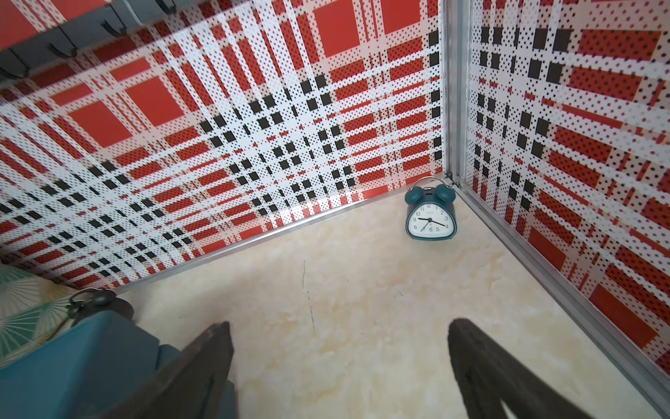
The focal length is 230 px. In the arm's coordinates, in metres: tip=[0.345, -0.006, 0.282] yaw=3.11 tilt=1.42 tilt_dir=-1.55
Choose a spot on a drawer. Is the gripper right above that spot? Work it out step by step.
Drawer: pixel (72, 363)
Spot straight below the gripper: below the image
Offset right in the image ~ -0.241 m
Offset up in the image ~ 0.035 m
Image right, in the arm's axes = (cos(yaw), sin(yaw)) = (cos(3.11), sin(3.11)) = (-1.000, 0.032)
Image up, in the arm's axes = (-sin(yaw), cos(yaw)) = (-0.032, -1.000)
Move = offset right * image right + offset up * image up = -0.241 * (-1.000, 0.032) + 0.035 * (-0.032, -1.000) = (0.240, -0.043) m
Target = tip + move = (0.345, -0.006) + (0.240, -0.043) = (0.585, -0.049) m
Distance to move = sqrt(0.240**2 + (-0.043)**2) = 0.244 m
Lined up (within 0.02 m)? 0.244 >= 0.02, so no
